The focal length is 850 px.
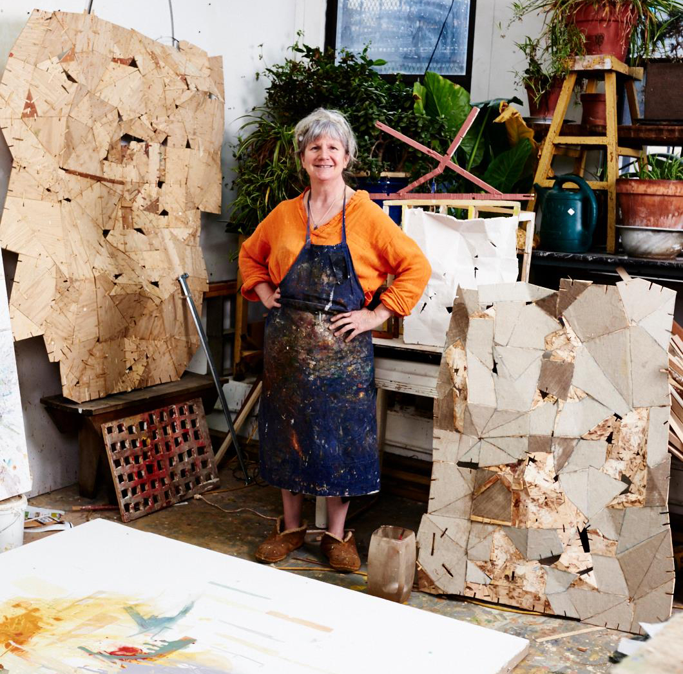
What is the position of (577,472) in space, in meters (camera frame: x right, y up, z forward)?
(0.76, -0.44, 2.77)

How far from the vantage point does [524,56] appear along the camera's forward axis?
4066mm

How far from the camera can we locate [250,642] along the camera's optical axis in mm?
1727

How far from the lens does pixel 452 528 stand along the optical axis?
9.53ft

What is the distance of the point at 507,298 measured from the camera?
2.82 metres

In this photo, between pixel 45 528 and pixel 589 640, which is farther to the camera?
pixel 45 528

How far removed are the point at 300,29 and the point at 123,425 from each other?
2397 mm

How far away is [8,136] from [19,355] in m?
0.89

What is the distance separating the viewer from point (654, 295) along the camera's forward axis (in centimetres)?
270

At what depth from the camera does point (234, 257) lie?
434 cm

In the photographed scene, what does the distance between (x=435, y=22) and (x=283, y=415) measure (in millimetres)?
2400

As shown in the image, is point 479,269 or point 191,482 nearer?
point 479,269

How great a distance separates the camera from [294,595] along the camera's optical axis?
76.9 inches

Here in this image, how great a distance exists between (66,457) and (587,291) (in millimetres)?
2386

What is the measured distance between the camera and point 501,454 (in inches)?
111

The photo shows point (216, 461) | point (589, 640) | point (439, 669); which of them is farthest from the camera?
point (216, 461)

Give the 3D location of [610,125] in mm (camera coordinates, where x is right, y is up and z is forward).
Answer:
(1143, 898, 3623)

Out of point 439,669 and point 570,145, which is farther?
point 570,145

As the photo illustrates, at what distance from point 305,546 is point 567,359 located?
1306mm

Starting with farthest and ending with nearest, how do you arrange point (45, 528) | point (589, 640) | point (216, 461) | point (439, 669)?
point (216, 461)
point (45, 528)
point (589, 640)
point (439, 669)

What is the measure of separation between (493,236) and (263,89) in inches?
76.4

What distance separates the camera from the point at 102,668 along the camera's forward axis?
160cm

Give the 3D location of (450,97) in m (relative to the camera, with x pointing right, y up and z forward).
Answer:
(0.49, 1.09, 3.86)
